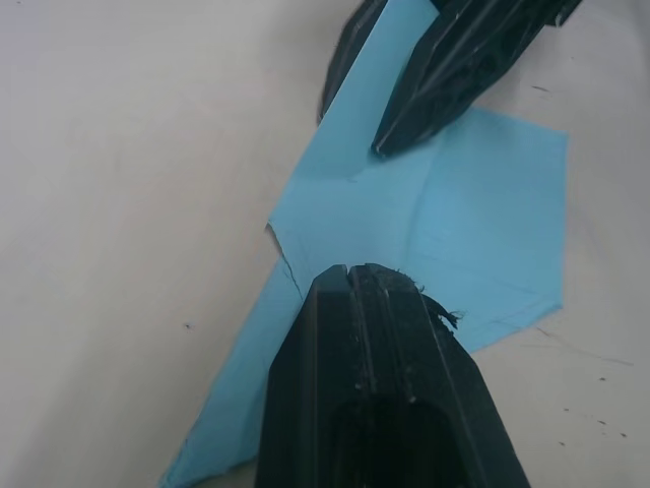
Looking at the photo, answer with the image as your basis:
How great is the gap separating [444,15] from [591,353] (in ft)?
0.314

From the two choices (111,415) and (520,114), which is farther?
(520,114)

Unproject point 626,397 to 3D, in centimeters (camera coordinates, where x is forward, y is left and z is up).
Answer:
(9.5, -7.2, -3.7)

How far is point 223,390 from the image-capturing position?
8.4 centimetres

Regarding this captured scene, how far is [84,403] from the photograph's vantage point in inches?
3.42

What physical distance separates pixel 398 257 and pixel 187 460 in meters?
0.066

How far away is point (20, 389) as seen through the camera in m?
0.089

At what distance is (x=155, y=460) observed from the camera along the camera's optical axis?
0.079 metres

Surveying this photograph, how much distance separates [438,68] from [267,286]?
2.84 inches

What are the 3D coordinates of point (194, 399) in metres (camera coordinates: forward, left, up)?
(0.085, 0.028, -0.033)

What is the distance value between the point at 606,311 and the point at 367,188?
0.238 feet

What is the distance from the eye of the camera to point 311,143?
120 millimetres

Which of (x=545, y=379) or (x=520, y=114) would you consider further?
(x=520, y=114)

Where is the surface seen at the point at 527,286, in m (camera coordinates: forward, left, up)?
(0.104, -0.053, -0.011)

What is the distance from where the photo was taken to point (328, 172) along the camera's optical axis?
0.373 feet

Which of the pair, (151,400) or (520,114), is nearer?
(151,400)

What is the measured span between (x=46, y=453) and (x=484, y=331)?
10.0cm

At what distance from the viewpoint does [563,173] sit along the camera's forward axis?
0.416ft

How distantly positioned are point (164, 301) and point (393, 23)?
0.333 feet

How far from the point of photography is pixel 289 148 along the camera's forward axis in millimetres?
126

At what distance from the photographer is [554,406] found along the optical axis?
0.303 ft
